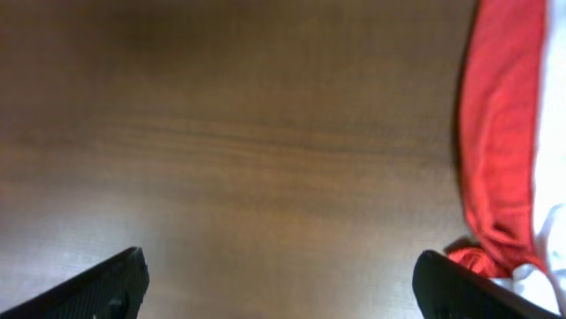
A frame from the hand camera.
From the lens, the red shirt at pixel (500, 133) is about 0.277 m away.
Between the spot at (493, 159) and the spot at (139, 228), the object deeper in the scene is the spot at (139, 228).
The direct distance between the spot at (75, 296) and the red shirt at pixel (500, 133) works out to 0.340 m.
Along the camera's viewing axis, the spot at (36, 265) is 0.375 m out.
